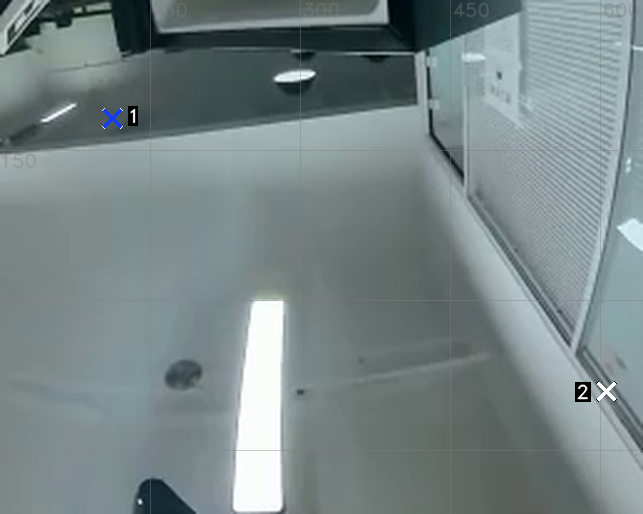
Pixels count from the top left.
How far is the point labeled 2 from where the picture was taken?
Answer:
Looks like 1.08 metres.
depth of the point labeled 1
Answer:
3.83 metres.
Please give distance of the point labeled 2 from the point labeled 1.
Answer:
Approximately 4.64 metres.
